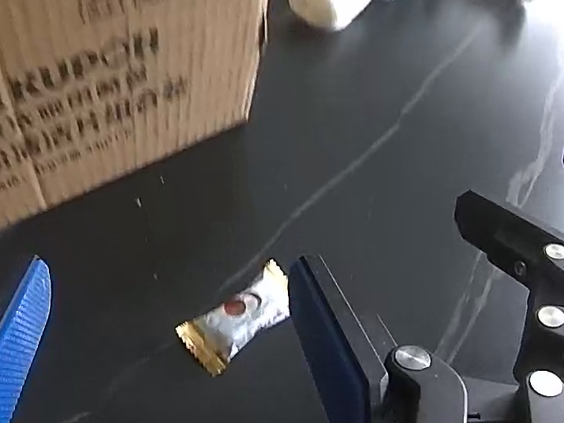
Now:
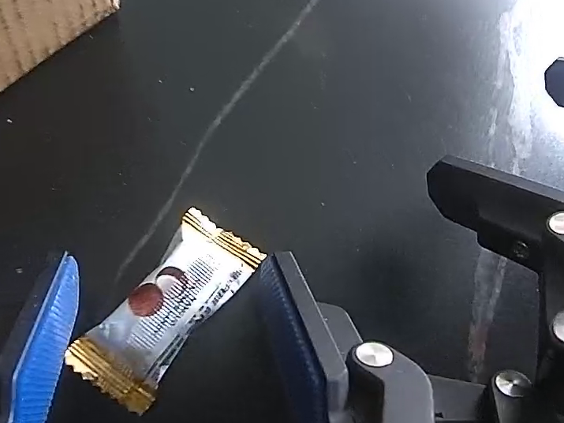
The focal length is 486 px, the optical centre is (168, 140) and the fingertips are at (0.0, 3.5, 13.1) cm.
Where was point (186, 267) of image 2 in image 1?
[262, 295]
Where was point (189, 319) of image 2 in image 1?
[258, 324]
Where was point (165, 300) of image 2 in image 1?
[246, 309]
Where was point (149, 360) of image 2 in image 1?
[228, 342]
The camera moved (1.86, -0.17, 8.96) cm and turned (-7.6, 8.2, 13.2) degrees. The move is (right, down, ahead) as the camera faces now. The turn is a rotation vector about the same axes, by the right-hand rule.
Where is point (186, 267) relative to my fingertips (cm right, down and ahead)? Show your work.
Same point in image 1: (262, 295)
Lens distortion: too large to triangulate
Estimated depth ~ 12.8 cm
Right of the camera = (x - centre x) * depth / focal length = (186 - 168) * 12.8 / 486 = 0.5 cm
Down from the camera = (y - centre y) * depth / focal length = (267 - 140) * 12.8 / 486 = 3.3 cm
From the fingertips = (right, down, depth) - fingertips = (0.5, 3.3, 12.8) - (0.0, 3.5, 13.1) = (0.5, -0.2, -0.3) cm
Would the fingertips close on that exact spot? yes
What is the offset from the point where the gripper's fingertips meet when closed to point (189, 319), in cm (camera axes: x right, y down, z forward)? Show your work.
Same point in image 1: (258, 324)
Lens distortion: too large to triangulate
Estimated depth ~ 12.1 cm
Right of the camera ~ 0.6 cm
Down from the camera ~ 4.7 cm
From the fingertips = (right, down, depth) - fingertips = (0.6, 4.7, 12.1) - (0.0, 3.5, 13.1) = (0.6, 1.2, -1.0) cm
Would the fingertips close on that exact spot? yes
